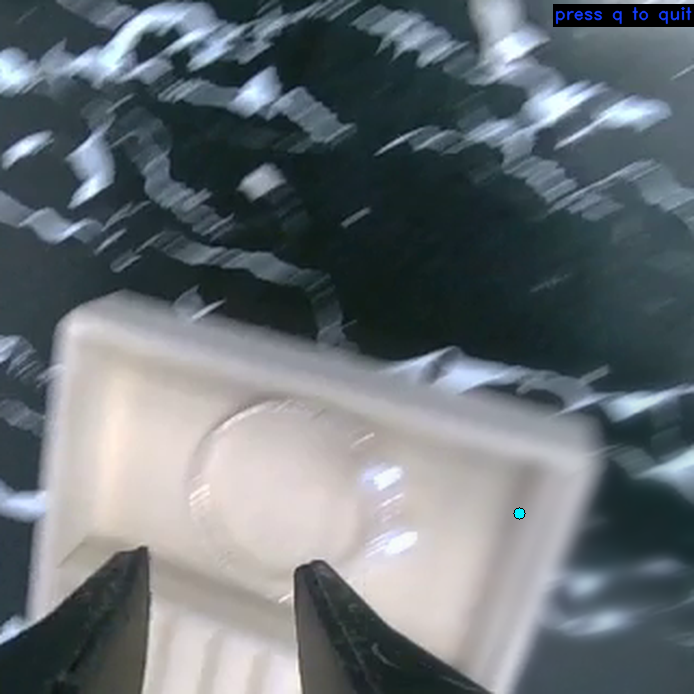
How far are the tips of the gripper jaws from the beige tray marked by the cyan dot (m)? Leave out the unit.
0.104
